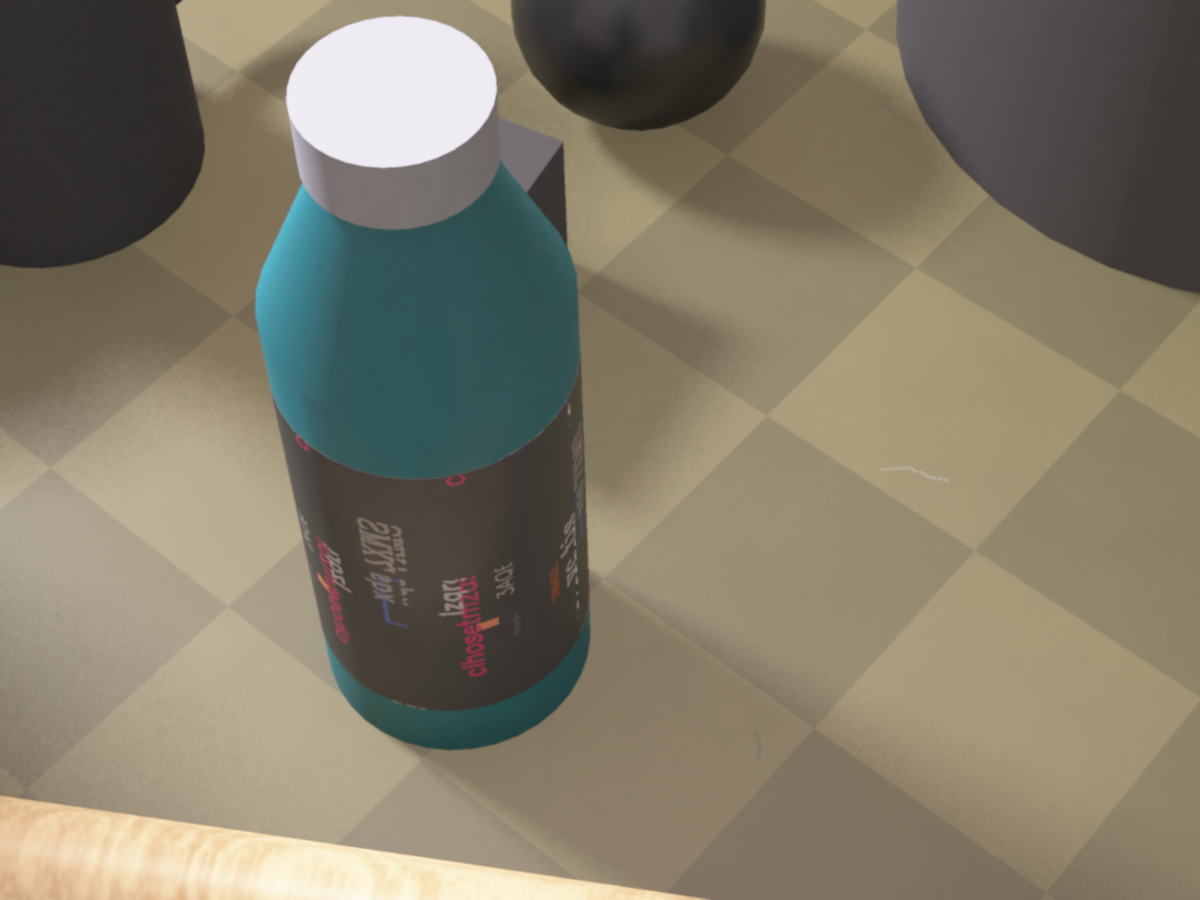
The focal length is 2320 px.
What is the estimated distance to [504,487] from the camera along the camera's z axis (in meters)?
0.373

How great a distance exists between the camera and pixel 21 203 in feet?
1.610

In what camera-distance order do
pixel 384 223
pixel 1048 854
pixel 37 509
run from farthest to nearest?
1. pixel 37 509
2. pixel 1048 854
3. pixel 384 223

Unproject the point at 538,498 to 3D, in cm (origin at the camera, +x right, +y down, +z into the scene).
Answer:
(-1.0, 0.8, 38.2)

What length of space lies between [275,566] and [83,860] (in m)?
0.084

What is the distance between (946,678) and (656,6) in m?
0.153

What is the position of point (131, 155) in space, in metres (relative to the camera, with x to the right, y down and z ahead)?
(-0.100, -0.063, 0.493)

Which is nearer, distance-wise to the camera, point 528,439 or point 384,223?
point 384,223

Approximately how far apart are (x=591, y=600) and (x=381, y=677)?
0.174 ft

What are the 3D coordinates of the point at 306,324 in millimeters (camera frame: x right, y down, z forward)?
(-44, -19, 351)

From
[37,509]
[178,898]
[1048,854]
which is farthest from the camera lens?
[37,509]

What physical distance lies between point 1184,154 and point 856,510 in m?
0.097

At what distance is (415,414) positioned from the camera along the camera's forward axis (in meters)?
0.352

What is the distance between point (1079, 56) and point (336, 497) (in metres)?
0.185

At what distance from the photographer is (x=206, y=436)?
1.575 feet

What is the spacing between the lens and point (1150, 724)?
0.437 meters

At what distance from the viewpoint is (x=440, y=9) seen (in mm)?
554

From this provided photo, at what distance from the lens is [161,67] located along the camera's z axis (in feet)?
1.604

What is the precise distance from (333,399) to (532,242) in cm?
3.9

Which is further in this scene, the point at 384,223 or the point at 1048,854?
the point at 1048,854

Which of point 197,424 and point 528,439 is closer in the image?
point 528,439

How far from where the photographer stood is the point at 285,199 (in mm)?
519

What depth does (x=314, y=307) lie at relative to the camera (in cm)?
34.8
